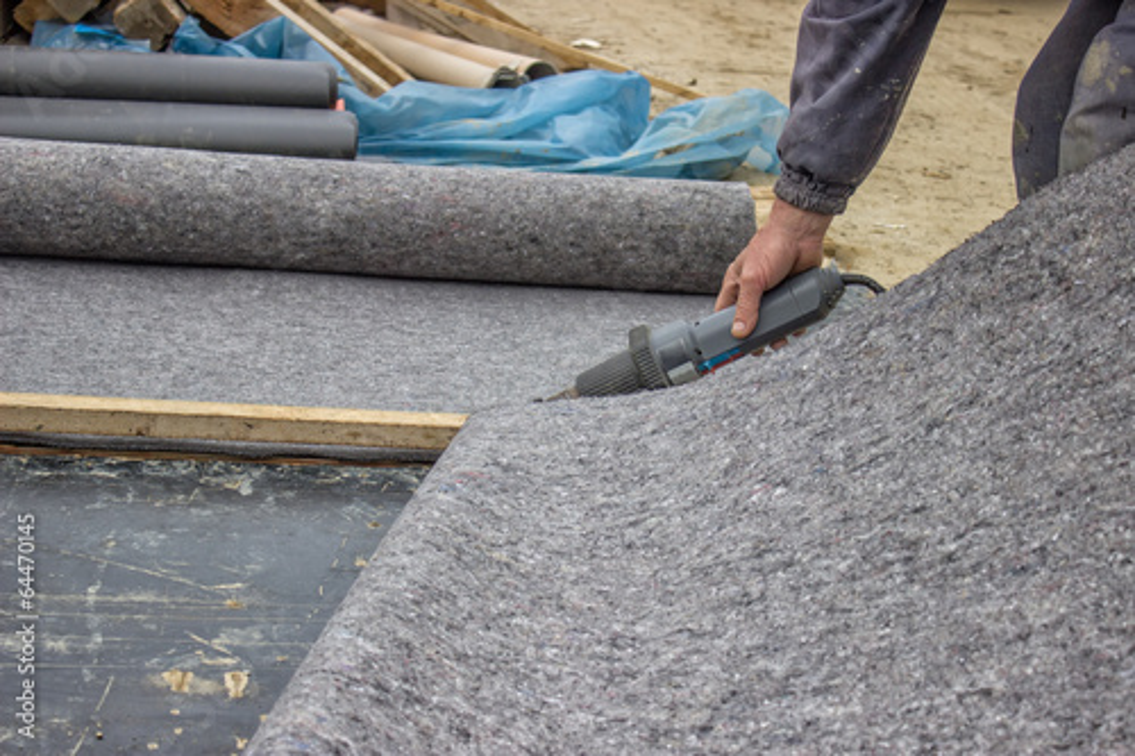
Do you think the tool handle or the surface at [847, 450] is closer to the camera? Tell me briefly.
The nearer one is the surface at [847, 450].
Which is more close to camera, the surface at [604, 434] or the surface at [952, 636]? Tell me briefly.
The surface at [952, 636] is the nearer one.
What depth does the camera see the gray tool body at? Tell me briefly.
1.99 meters, roughly.
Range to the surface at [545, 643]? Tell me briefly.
I'd estimate 1.54 meters.
